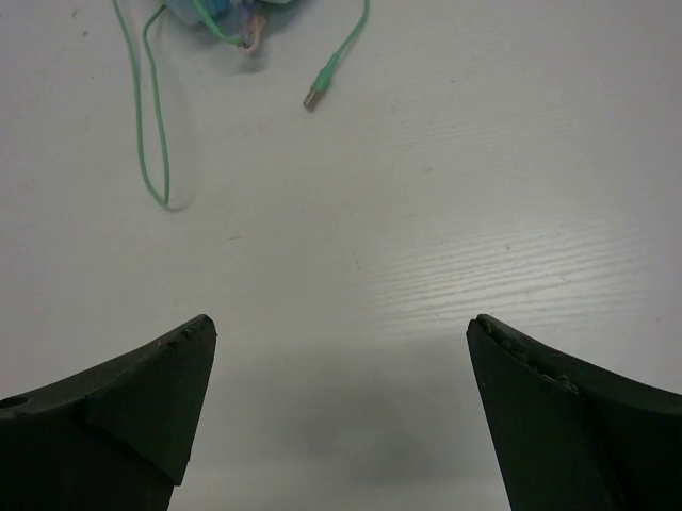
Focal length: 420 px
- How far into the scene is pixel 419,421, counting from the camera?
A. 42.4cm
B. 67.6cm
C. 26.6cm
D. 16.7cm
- C
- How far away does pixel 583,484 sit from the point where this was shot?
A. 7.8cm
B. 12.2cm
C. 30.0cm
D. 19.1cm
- A
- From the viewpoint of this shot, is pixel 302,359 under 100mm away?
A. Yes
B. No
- B
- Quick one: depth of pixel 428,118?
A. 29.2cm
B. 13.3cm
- A
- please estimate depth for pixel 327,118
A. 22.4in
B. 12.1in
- B
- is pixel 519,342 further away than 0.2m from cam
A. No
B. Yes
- A
